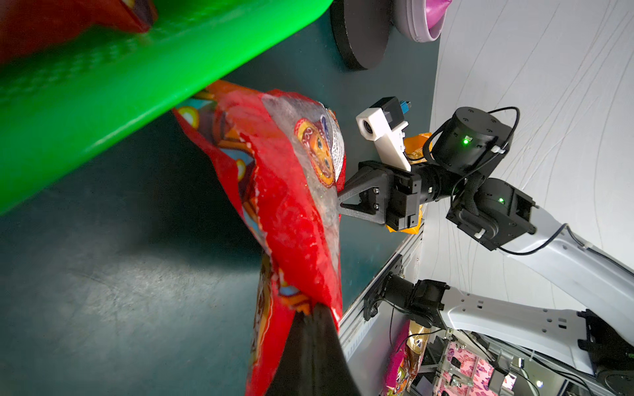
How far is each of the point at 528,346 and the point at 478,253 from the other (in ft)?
1.21

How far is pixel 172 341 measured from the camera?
0.19 m

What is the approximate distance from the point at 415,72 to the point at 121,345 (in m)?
0.58

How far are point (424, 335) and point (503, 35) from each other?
2.732 ft

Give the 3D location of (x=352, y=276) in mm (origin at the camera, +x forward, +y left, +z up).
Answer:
(431, -75, -150)

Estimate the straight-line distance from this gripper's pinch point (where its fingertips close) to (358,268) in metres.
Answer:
0.37

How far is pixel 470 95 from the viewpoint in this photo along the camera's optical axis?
0.58m

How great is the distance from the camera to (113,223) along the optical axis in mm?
148

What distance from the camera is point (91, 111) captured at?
0.07m

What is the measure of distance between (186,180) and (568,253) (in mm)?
449

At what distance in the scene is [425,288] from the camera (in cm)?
52.2

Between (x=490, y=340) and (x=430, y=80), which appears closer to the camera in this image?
(x=490, y=340)

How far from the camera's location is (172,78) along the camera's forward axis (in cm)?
7.7

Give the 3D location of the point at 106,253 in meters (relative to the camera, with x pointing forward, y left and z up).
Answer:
(0.148, 0.139, -0.038)

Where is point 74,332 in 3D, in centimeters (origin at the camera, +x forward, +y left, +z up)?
(14.4, 15.6, -8.5)

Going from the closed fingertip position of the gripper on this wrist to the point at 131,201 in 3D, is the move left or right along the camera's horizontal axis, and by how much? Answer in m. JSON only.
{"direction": "left", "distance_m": 0.126}

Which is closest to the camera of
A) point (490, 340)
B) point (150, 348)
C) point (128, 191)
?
point (128, 191)

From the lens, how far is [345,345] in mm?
468

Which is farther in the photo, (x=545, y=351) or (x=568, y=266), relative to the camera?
(x=545, y=351)

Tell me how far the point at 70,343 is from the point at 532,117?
819 mm

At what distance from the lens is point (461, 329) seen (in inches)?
18.25

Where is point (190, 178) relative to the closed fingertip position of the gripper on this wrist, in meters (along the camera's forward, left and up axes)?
(0.083, 0.099, 0.062)

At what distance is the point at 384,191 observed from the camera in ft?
1.01

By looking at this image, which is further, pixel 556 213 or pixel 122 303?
pixel 556 213

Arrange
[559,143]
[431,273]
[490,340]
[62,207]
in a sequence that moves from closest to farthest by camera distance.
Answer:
1. [62,207]
2. [490,340]
3. [559,143]
4. [431,273]

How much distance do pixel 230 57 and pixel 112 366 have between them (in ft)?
0.72

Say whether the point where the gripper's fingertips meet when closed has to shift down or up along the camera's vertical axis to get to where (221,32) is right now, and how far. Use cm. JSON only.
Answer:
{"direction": "up", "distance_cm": 10.9}
